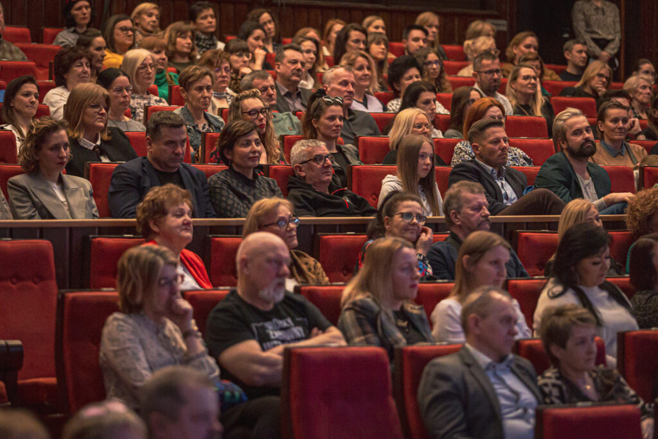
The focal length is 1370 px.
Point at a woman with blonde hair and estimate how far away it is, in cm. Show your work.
Location: (384, 299)
Edge pixels: (380, 346), (391, 238)
Size in pixels = √((391 - 380)² + (346 - 238)²) = 109 px
True size ≈ 39.0 cm
Distance from the camera = focal length · true size / size in pixels = 1370 · 39.0 / 109 = 490.2 cm
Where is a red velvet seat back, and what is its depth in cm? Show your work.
Location: (82, 345)
Edge pixels: (74, 412), (87, 291)
Size in pixels = √((87 - 74)² + (412 - 291)²) = 122 px
True size ≈ 41.9 cm
Distance from the camera = focal length · true size / size in pixels = 1370 · 41.9 / 122 = 470.5 cm
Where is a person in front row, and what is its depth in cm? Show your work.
Location: (263, 319)
Edge pixels: (255, 400), (271, 234)
Size in pixels = √((271 - 255)² + (400 - 234)²) = 167 px
True size ≈ 58.0 cm
Distance from the camera = focal length · true size / size in pixels = 1370 · 58.0 / 167 = 475.8 cm
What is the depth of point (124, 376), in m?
4.447
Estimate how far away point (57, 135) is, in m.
5.871
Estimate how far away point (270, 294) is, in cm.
479.5
